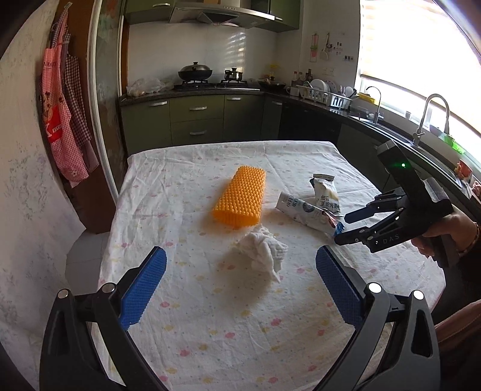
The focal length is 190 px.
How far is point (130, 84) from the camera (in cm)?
134.7
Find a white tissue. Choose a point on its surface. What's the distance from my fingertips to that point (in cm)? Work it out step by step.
Where the fingertips would meet: at (238, 246), depth ≈ 13.1 cm
White tissue: at (259, 244), depth ≈ 20.1 cm
Forward = object depth - fingertip depth = 20.1 - 13.1 = 7.0 cm
Right of the fingertips ≈ 2.4 cm
Down from the fingertips ≈ 1.7 cm
Total distance = √(forward² + right² + down²) = √(7.0² + 2.4² + 1.7²) = 7.6 cm
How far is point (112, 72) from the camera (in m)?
0.875
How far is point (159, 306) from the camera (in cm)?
16.2
